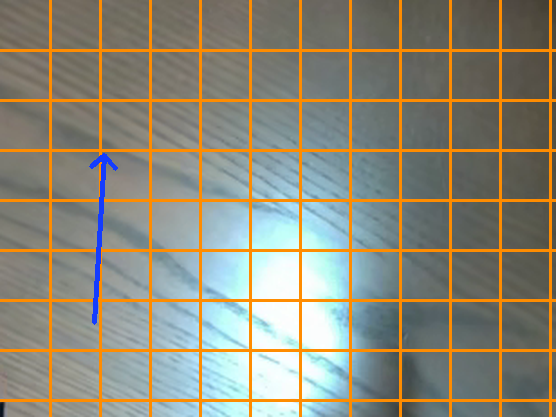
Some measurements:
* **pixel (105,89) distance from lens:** 32.7 cm
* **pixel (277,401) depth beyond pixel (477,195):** 5.0 cm
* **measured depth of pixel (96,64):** 32.5 cm
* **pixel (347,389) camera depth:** 34.6 cm
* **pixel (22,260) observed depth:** 36.2 cm
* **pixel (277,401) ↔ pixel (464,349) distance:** 11.5 cm
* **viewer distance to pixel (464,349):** 32.7 cm
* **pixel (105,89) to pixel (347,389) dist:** 21.9 cm
